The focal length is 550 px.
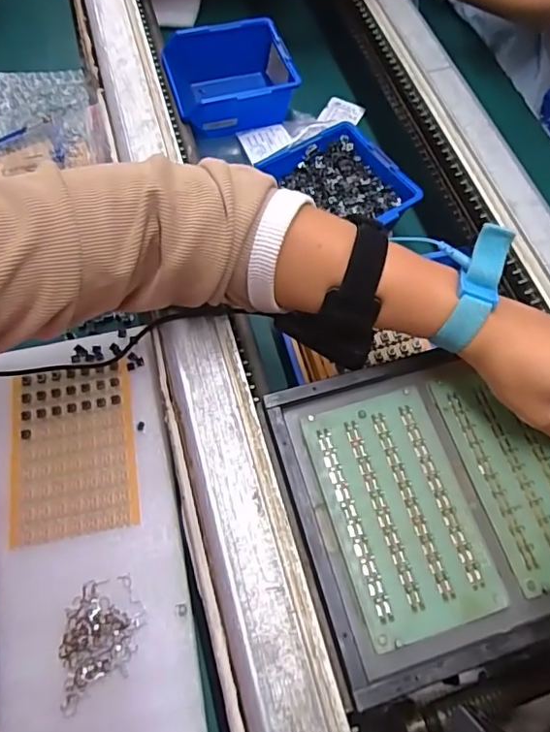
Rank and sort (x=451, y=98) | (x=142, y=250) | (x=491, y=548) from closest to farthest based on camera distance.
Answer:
(x=142, y=250) < (x=491, y=548) < (x=451, y=98)

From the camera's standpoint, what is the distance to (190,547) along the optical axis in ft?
1.094

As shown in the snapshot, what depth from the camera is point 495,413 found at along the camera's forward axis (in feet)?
1.252

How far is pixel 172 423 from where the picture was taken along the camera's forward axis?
0.365m

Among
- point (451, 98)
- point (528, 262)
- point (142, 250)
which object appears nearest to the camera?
point (142, 250)

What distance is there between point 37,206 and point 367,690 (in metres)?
0.306

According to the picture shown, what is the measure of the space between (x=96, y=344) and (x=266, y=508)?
0.194 m

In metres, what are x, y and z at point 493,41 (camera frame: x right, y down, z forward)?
(0.300, -0.447, 0.714)

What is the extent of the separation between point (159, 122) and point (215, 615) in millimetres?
388

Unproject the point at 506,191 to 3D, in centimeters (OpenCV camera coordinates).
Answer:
(19.5, -14.8, 44.9)

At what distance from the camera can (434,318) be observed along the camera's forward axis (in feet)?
1.073

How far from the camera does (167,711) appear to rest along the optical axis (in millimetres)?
347

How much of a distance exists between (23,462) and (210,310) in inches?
6.82

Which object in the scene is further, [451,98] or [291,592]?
[451,98]

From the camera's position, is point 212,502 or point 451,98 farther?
point 451,98

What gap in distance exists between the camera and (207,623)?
32.0cm

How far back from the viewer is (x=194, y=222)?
0.305m

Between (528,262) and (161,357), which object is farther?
(528,262)

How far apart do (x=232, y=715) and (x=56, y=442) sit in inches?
8.36

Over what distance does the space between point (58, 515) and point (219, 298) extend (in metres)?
0.187

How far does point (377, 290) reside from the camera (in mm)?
327

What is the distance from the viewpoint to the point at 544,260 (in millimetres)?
420

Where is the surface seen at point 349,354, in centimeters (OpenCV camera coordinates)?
(5.2, -0.9, 38.1)
